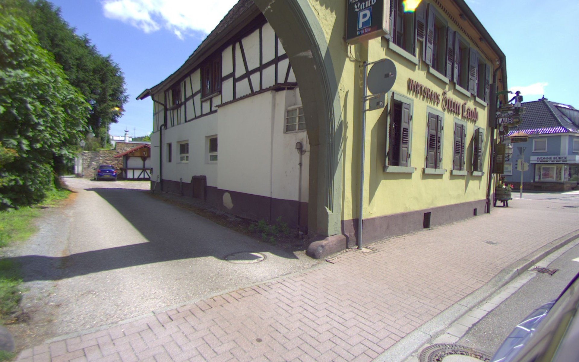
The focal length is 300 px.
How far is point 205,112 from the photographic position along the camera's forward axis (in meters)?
11.4

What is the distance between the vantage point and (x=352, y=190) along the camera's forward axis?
5.61 m

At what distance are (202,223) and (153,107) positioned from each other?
524 inches

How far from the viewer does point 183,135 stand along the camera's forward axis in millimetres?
13031

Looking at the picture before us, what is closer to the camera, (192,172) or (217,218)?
(217,218)

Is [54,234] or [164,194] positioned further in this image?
[164,194]

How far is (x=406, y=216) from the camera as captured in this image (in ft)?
22.4

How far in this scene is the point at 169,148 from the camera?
1522 centimetres

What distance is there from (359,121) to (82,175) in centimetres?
3319

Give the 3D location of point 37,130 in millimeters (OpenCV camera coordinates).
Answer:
(-6555, -1190, 7914)

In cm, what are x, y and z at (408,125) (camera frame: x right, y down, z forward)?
(283, -116, 689)

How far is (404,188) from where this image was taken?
6817mm

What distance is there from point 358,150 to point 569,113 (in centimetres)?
4563

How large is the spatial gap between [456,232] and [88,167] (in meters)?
34.2

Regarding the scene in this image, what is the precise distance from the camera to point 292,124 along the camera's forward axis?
22.3ft

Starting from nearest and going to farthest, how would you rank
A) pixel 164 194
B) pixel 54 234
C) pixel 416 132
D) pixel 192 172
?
pixel 54 234
pixel 416 132
pixel 192 172
pixel 164 194

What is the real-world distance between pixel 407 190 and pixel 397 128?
1413 mm

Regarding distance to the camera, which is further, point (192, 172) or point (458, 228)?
point (192, 172)

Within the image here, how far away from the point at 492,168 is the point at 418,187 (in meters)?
7.26

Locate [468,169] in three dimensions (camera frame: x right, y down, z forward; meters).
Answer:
(5.93, -0.26, 9.72)

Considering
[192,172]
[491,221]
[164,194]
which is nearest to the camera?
[491,221]

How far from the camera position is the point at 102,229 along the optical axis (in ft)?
20.5

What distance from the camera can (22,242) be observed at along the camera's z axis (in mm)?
4766
